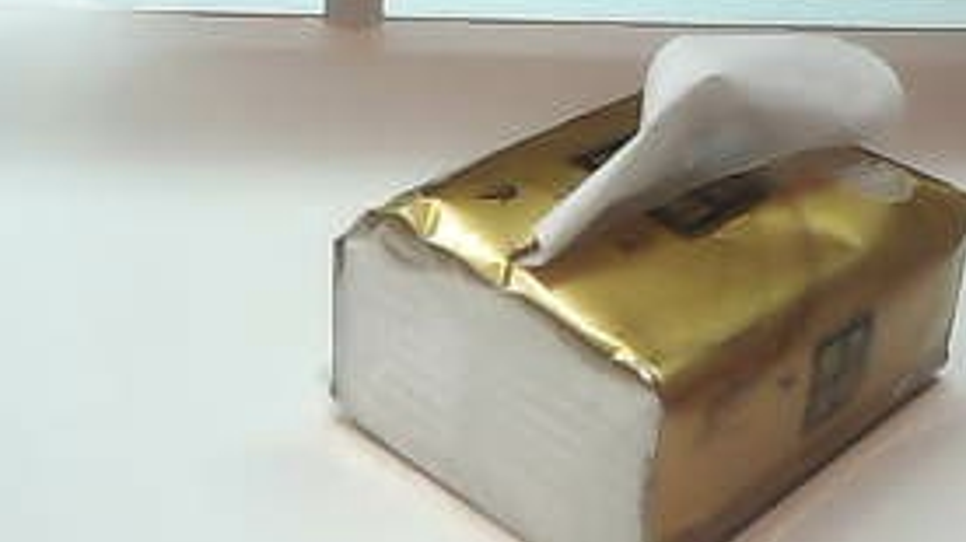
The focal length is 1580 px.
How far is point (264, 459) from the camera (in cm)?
38.0
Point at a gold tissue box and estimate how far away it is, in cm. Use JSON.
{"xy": [621, 396], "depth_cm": 32.7}
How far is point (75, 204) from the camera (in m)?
0.485
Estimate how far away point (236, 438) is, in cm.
38.8
